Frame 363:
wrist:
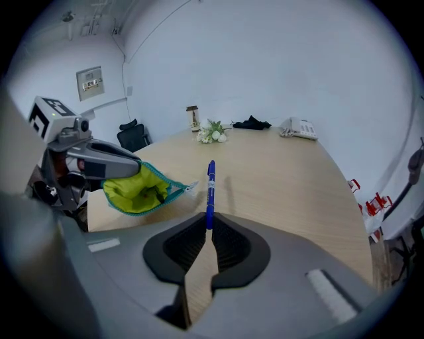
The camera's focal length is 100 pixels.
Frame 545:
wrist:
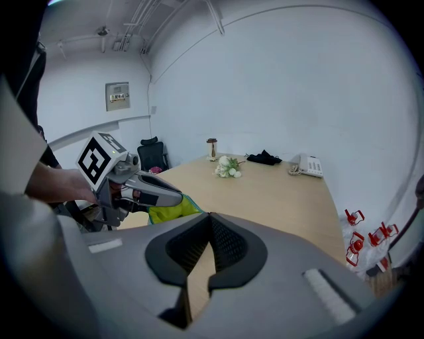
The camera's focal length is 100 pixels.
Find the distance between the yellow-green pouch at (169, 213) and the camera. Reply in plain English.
The yellow-green pouch at (169, 213) lies at roughly 178 mm from the camera.
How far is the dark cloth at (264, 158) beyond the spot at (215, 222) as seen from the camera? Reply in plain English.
From the camera, the dark cloth at (264, 158) is more distant than the spot at (215, 222) by 621 mm.
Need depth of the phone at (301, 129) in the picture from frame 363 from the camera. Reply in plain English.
The camera is separated from the phone at (301, 129) in the picture from frame 363 by 426 mm.
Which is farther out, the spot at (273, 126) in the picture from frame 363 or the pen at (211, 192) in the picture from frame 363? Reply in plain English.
Between the spot at (273, 126) in the picture from frame 363 and the pen at (211, 192) in the picture from frame 363, the more distant from the lens is the spot at (273, 126) in the picture from frame 363.
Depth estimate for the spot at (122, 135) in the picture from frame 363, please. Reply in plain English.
From where the picture was taken, the spot at (122, 135) in the picture from frame 363 is about 1338 mm away.
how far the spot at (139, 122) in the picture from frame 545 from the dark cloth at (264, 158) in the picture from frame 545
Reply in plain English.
In the real scene, the spot at (139, 122) in the picture from frame 545 and the dark cloth at (264, 158) in the picture from frame 545 are separated by 2214 mm, point to point.
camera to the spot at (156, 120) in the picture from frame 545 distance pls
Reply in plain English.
The range from the camera to the spot at (156, 120) in the picture from frame 545 is 1769 mm.
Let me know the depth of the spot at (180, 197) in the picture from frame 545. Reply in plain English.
The range from the camera to the spot at (180, 197) in the picture from frame 545 is 176 mm.
